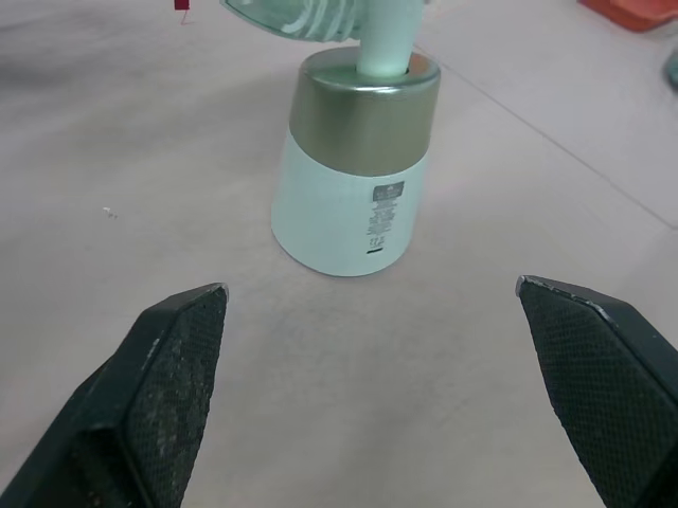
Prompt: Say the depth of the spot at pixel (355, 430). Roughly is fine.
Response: 17 cm

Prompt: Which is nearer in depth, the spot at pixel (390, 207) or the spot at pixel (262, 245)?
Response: the spot at pixel (390, 207)

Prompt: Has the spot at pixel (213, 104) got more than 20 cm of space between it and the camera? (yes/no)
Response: yes

